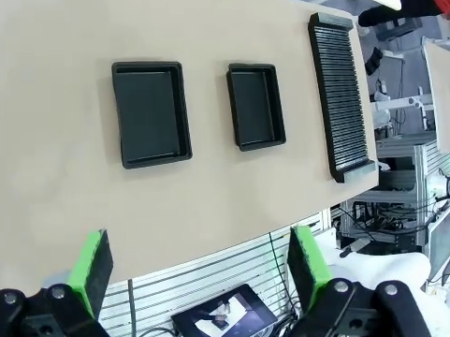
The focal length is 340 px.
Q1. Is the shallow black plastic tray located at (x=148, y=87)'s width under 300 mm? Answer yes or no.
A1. yes

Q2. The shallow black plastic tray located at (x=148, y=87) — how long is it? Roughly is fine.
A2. about 188 mm

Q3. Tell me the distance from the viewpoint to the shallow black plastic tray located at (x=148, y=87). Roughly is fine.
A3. about 637 mm

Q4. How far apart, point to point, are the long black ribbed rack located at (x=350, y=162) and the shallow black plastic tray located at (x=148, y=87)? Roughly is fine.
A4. about 634 mm

